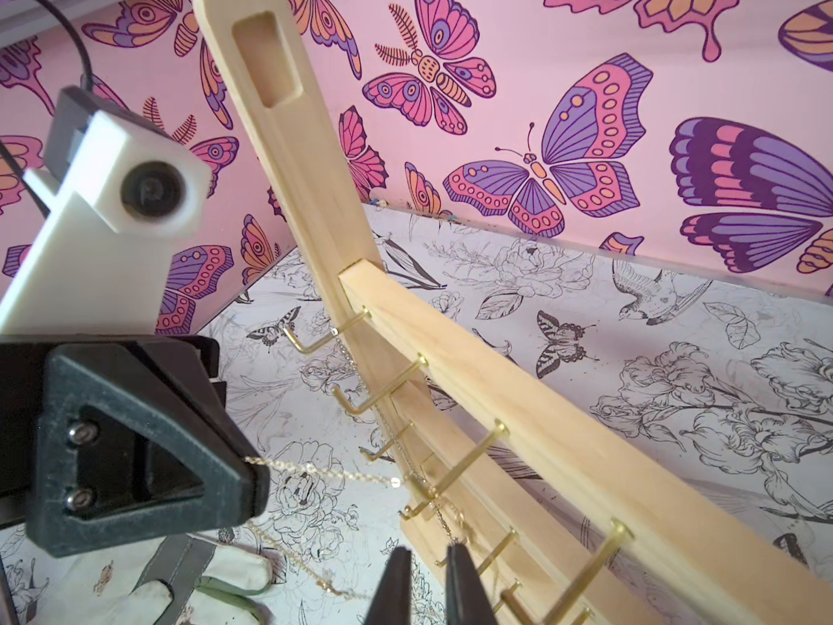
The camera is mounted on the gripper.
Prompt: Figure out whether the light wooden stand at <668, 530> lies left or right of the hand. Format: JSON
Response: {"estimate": "right"}

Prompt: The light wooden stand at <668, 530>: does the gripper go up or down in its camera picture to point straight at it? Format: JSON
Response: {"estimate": "up"}

